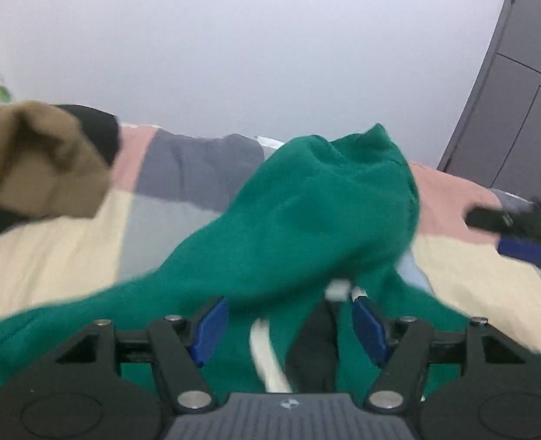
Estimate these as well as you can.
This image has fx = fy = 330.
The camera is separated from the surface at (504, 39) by 103 centimetres.
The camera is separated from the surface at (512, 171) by 107 centimetres.
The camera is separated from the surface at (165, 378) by 7 centimetres.
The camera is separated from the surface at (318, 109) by 133 centimetres.
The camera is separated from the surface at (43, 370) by 6 centimetres.
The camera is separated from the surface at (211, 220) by 33 centimetres.
